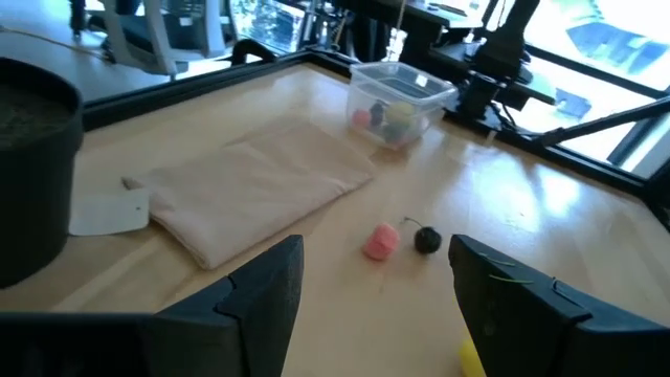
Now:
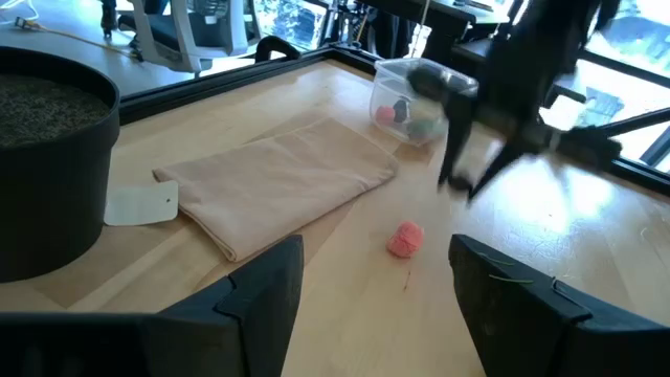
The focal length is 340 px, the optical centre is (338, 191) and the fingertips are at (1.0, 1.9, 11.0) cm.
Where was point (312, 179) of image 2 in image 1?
[288, 184]
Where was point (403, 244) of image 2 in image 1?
[379, 247]
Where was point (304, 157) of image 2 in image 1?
[280, 162]
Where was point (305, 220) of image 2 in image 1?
[280, 225]
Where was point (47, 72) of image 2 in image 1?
[4, 77]
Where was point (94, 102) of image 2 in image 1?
[55, 108]
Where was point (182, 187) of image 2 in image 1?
[153, 195]
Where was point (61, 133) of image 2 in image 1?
[18, 141]
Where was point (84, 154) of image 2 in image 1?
[46, 161]
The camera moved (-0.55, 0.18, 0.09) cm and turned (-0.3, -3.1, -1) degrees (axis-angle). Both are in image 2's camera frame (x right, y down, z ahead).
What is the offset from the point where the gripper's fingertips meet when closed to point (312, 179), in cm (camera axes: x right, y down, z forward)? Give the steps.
In image 1: (288, 184)
Lens distortion: small
Corrected for the turn = (288, 184) rotated by (0.3, 3.1, 1) degrees = (307, 182)
Disparity in x = 307 - 312 = -5 px, too small to triangulate
Estimated depth ≈ 33.6 cm
Right of the camera = (x - centre x) · depth / focal length = (312 - 338) · 33.6 / 340 = -2.6 cm
Down from the camera = (y - centre y) · depth / focal length = (179 - 191) · 33.6 / 340 = -1.2 cm
From the fingertips = (right, down, depth) - fingertips = (-2.6, -1.2, 33.6) - (1.0, 1.9, 11.0) = (-3.6, -3.1, 22.6) cm
Is that point where the fingertips would close? no
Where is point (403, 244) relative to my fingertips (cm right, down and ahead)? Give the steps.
In image 1: (379, 247)
Lens distortion: small
Corrected for the turn = (379, 247) rotated by (0.3, 3.1, 1) degrees = (397, 246)
Disparity in x = 397 - 403 = -6 px, too small to triangulate
Estimated depth ≈ 28.9 cm
Right of the camera = (x - centre x) · depth / focal length = (403 - 338) · 28.9 / 340 = 5.5 cm
Down from the camera = (y - centre y) · depth / focal length = (244 - 191) · 28.9 / 340 = 4.5 cm
From the fingertips = (right, down, depth) - fingertips = (5.5, 4.5, 28.9) - (1.0, 1.9, 11.0) = (4.5, 2.6, 17.9) cm
Is that point where the fingertips would close? no
